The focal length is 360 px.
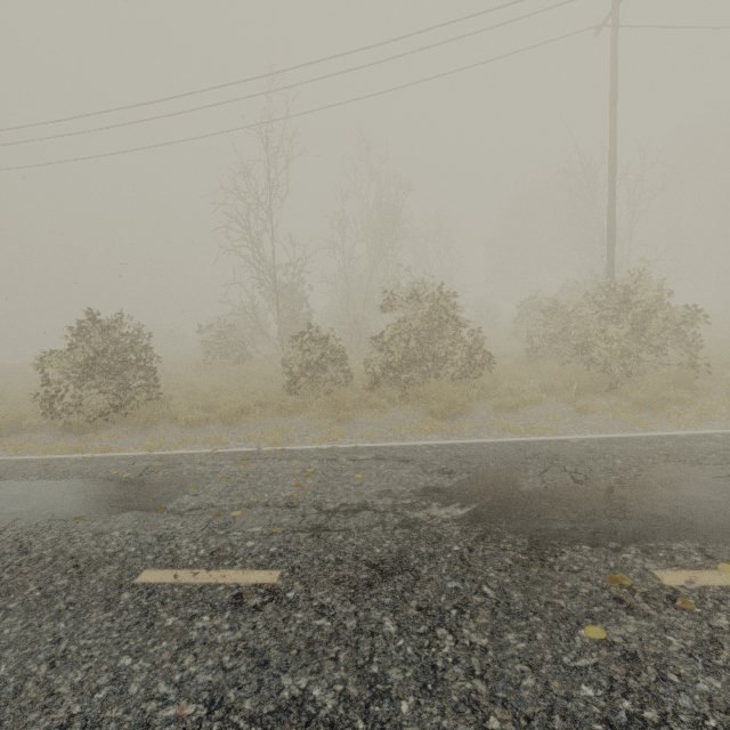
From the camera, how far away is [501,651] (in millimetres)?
2689

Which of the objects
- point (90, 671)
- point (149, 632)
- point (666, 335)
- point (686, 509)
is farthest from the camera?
point (666, 335)

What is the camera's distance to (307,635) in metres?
2.95

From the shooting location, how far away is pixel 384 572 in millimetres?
3564

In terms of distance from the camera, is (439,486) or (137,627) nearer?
(137,627)

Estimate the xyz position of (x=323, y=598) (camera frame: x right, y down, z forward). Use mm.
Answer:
(-378, 2116, 3311)

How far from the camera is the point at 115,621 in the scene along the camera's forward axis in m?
3.25

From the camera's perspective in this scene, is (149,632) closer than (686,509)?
Yes

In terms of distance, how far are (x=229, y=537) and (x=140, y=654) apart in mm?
1450

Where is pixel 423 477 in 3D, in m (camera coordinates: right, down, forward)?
(0.88, 1.69, 5.48)

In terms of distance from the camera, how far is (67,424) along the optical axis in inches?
413

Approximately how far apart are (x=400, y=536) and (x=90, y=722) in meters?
2.82

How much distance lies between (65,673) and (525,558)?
3.99 m

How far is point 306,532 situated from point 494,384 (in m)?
7.96

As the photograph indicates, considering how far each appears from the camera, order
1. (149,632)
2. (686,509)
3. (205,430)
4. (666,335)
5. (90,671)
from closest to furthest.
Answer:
(90,671), (149,632), (686,509), (205,430), (666,335)

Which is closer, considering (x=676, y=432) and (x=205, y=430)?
(x=676, y=432)

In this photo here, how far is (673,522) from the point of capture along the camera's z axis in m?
3.95

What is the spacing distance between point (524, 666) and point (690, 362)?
1096 cm

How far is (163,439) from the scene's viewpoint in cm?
895

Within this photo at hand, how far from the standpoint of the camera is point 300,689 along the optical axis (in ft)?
8.36

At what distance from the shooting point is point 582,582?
10.6 feet

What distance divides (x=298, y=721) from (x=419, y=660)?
2.94 feet

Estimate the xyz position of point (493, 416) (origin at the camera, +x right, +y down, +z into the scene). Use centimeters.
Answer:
(303, 123, 862)
